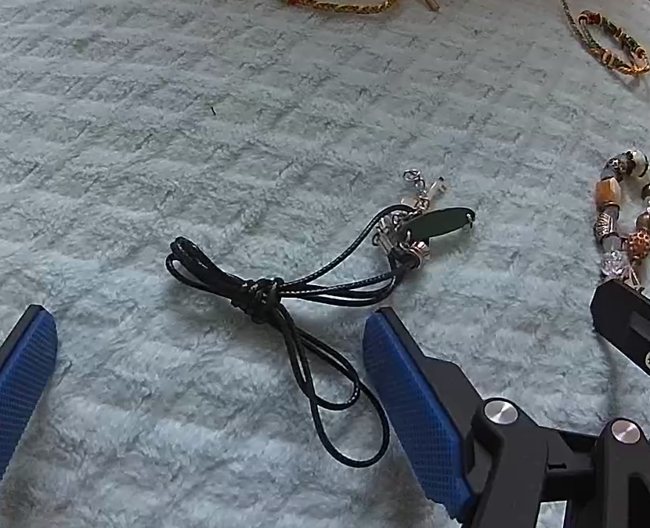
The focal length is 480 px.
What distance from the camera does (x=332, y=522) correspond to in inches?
4.28

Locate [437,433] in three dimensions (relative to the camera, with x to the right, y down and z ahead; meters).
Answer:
(0.023, 0.033, 0.087)

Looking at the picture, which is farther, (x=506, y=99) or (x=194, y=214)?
(x=506, y=99)

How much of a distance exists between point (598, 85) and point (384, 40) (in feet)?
0.388

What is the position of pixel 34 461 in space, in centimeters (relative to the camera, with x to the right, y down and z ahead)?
(-6.7, 5.3, 9.6)

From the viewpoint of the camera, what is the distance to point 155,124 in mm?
140

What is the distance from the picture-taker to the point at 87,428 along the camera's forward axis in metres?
0.103

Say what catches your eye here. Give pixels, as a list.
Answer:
- black cord necklace [290, 290]

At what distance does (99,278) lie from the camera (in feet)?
0.387

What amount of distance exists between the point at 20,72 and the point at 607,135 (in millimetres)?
247

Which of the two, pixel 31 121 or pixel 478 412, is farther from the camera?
pixel 31 121

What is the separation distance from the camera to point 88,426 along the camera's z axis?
0.104 m

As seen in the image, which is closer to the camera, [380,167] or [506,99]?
[380,167]

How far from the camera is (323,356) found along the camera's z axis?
0.123 metres

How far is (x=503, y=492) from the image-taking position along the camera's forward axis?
6.8cm

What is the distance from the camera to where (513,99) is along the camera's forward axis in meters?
0.182

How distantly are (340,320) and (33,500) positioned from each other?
0.303 feet

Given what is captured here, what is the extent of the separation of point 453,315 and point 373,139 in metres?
0.063
